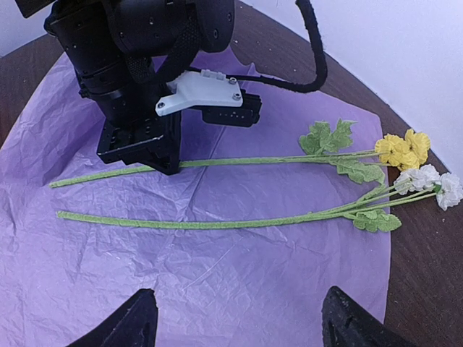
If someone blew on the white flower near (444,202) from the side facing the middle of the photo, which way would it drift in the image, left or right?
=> right
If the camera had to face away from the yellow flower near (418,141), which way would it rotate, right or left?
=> left
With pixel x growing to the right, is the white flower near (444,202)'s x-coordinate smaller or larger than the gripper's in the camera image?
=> larger
